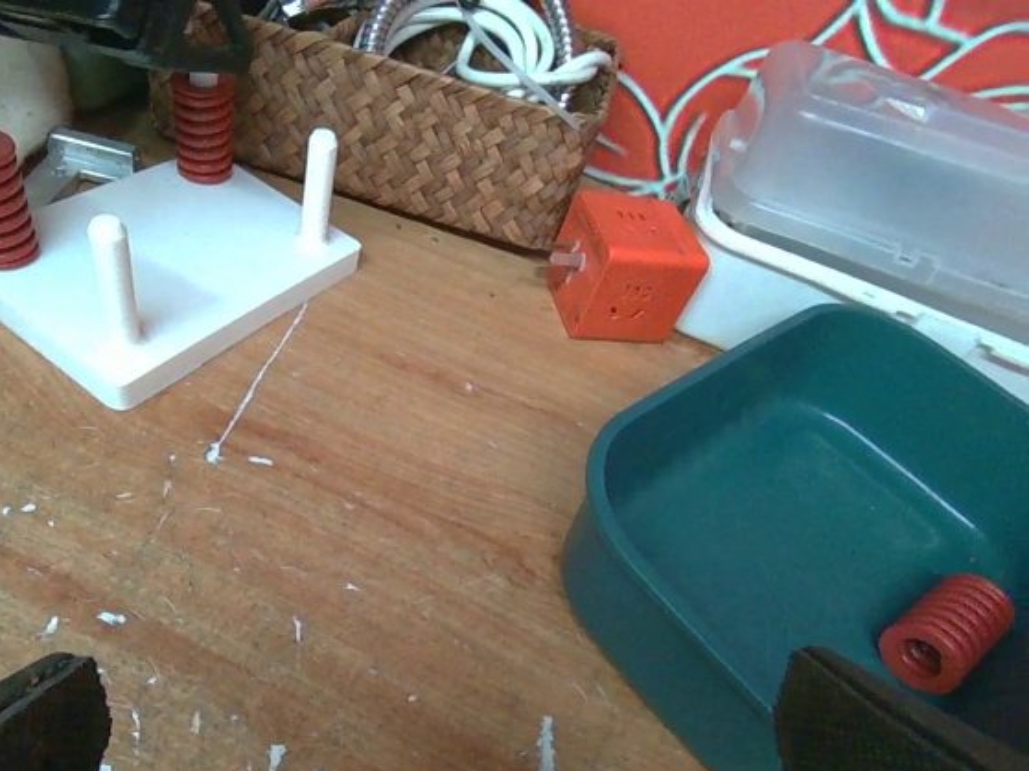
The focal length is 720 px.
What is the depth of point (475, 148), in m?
0.385
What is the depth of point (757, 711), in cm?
20.7
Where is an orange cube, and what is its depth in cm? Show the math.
Location: (626, 271)
Edge pixels: (551, 260), (702, 278)
Size in the image = √((702 − 551)² + (278 − 260)²) = 152 px
True size ≈ 8.0 cm
Depth = focal length × true size / size in the image = 720 × 8.0 / 152 = 37.9 cm
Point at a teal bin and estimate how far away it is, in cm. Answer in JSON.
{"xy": [797, 488], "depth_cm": 35.2}
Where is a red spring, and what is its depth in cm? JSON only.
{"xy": [932, 648], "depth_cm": 28.7}
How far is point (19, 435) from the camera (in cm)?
28.0
